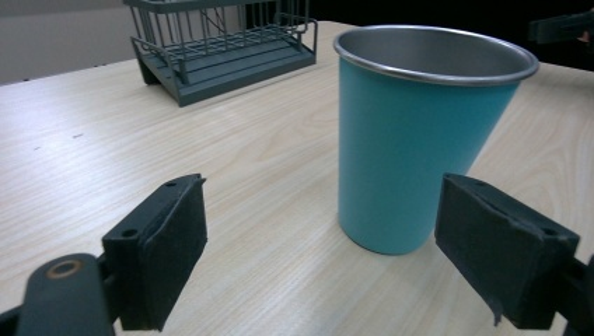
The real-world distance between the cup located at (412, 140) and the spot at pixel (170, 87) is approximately 29 cm.
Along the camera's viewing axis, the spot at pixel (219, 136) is 28 cm out.
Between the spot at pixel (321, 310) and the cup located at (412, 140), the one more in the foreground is the cup located at (412, 140).
